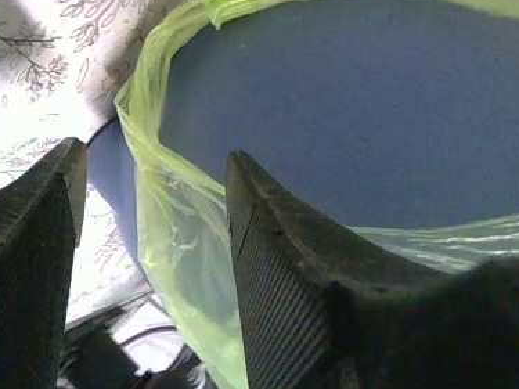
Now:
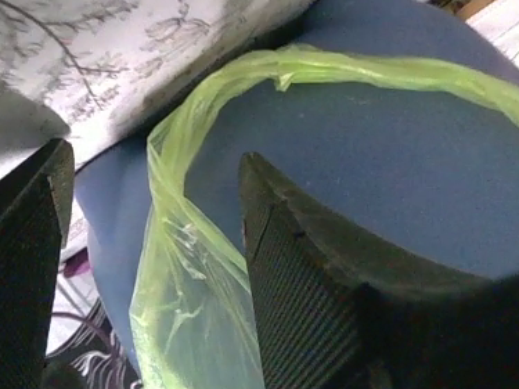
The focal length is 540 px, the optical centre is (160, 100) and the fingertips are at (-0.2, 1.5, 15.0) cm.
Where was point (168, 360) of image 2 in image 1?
[176, 291]
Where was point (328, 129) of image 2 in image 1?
[273, 52]
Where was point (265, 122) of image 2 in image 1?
[215, 61]
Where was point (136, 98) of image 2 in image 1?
[96, 69]
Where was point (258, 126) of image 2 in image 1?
[210, 66]
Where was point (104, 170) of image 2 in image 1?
[104, 150]
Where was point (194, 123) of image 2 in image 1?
[151, 78]
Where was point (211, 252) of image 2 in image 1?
[191, 186]
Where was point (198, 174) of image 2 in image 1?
[169, 123]
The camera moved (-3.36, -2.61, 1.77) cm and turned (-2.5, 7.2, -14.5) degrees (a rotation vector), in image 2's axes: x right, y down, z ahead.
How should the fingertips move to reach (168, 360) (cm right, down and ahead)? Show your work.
Same point in image 1: (176, 291)
Lens distortion: small
Corrected for the turn = (176, 291) rotated by (2.5, -7.2, 14.5) degrees = (64, 256)
Shift in x = 64 - 168 = -104 px
Pixels from centre = 64 - 160 = -96 px
Depth = (focal length * move right - pixels from centre * move ahead) / shift = (540 * (-3.36) - (-96) * 1.77) / (-104) = (-1814.4 - (-169.92)) / (-104) = -1644.48 / (-104) = 15.8 cm
Right of the camera = (x - centre x) * depth / focal length = (168 - 160) * 15.8 / 540 = 0.2 cm
Down from the camera = (y - centre y) * depth / focal length = (360 - 100) * 15.8 / 540 = 7.6 cm
From the fingertips = (right, down, depth) - fingertips = (0.2, 7.6, 15.8) - (-0.2, 1.5, 15.0) = (0.4, 6.1, 0.8) cm
Would closing now pinch that exact spot? no
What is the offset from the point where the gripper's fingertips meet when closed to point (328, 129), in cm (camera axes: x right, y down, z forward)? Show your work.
Same point in image 1: (273, 52)
Lens distortion: small
Corrected for the turn = (273, 52) rotated by (2.5, -7.2, 14.5) degrees = (216, 50)
Shift in x = 216 - 328 = -112 px
Pixels from centre = 216 - 160 = 56 px
Depth = (focal length * move right - pixels from centre * move ahead) / shift = (540 * (-3.36) - 56 * 1.77) / (-112) = (-1814.4 - 99.12) / (-112) = -1913.52 / (-112) = 17.1 cm
Right of the camera = (x - centre x) * depth / focal length = (328 - 160) * 17.1 / 540 = 5.3 cm
Down from the camera = (y - centre y) * depth / focal length = (129 - 100) * 17.1 / 540 = 0.9 cm
From the fingertips = (right, down, depth) - fingertips = (5.3, 0.9, 17.1) - (-0.2, 1.5, 15.0) = (5.5, -0.6, 2.1) cm
Would closing now pinch that exact spot? no
